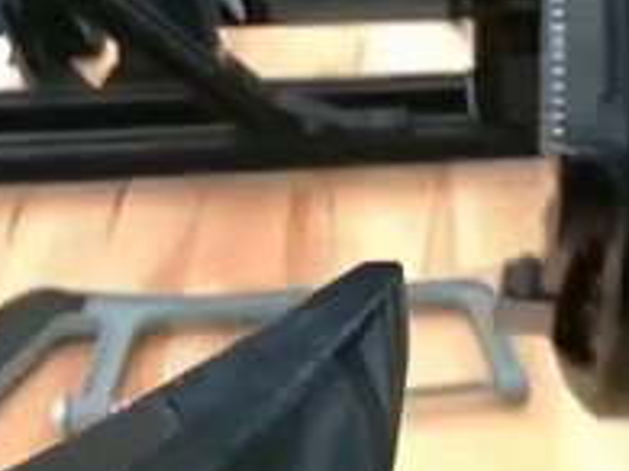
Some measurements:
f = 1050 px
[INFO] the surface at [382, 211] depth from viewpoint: 56.5 cm
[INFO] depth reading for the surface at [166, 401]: 7.6 cm
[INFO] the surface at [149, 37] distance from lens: 56.1 cm
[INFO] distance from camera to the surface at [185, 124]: 62.9 cm
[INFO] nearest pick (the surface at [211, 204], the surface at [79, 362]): The surface at [79, 362]
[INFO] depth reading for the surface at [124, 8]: 55.5 cm
